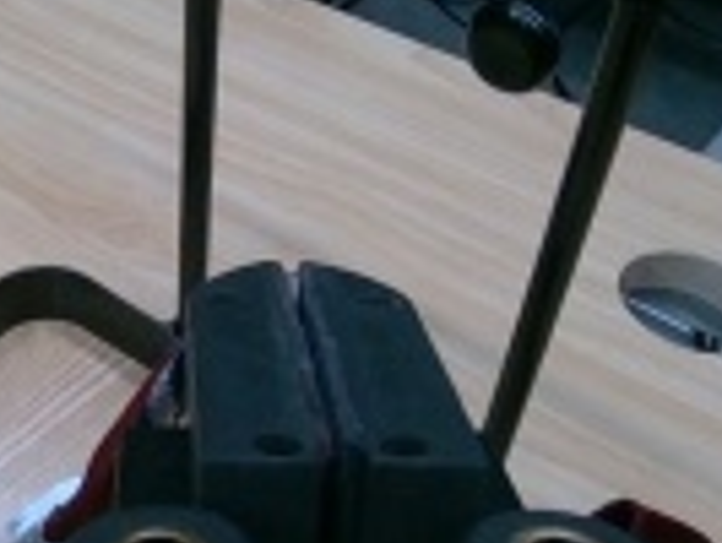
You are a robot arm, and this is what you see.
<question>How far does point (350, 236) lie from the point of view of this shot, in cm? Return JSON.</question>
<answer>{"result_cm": 41.4}</answer>
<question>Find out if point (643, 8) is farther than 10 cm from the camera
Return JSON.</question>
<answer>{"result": true}</answer>
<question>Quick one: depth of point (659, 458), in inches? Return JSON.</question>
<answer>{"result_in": 14.1}</answer>
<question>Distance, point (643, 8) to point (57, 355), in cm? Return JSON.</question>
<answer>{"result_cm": 20.4}</answer>
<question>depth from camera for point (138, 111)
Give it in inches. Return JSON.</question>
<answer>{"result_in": 17.8}</answer>
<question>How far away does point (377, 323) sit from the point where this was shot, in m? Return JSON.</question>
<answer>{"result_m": 0.107}</answer>
